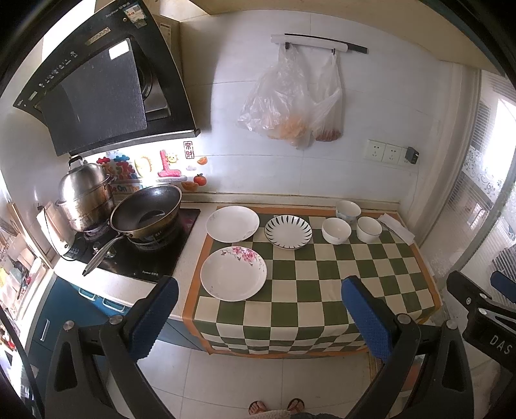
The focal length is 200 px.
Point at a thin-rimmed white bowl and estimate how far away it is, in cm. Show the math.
Position in the image: (233, 223)
Edge pixels: (207, 230), (258, 217)
Size in the image = sqrt((258 - 207)^2 + (230 - 217)^2) = 53 px
True size ≈ 21.1 cm
Distance = focal length * true size / size in the image = 200 * 21.1 / 53 = 79.6 cm
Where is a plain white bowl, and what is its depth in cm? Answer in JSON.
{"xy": [335, 228], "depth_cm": 73.5}
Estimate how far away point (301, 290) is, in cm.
56.7
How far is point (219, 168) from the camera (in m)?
0.816
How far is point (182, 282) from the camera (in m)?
0.586
